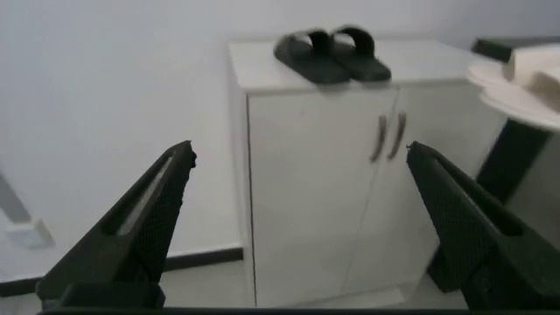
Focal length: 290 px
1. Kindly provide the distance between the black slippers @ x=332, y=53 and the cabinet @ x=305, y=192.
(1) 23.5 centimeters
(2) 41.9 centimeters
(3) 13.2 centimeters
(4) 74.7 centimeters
1
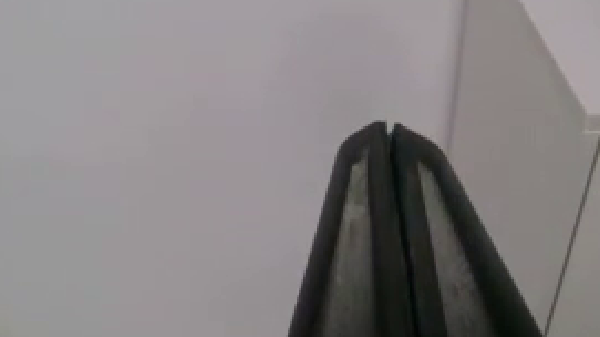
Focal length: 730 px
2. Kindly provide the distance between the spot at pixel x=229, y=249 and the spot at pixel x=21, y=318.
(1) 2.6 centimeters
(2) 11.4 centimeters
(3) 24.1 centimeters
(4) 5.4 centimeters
3
